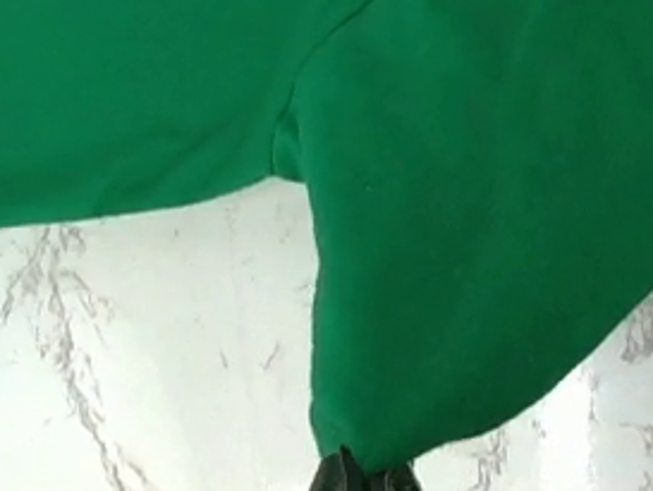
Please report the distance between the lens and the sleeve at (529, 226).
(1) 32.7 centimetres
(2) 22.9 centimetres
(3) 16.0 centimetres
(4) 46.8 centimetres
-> (2) 22.9 centimetres
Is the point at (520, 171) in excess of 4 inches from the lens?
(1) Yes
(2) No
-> (1) Yes
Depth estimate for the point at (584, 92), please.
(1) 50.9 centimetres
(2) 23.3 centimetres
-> (2) 23.3 centimetres
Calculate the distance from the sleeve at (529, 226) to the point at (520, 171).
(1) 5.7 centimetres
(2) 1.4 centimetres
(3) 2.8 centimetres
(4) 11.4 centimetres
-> (2) 1.4 centimetres
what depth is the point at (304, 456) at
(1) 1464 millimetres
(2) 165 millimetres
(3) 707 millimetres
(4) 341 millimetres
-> (4) 341 millimetres
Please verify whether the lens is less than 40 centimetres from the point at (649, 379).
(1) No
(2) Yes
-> (2) Yes
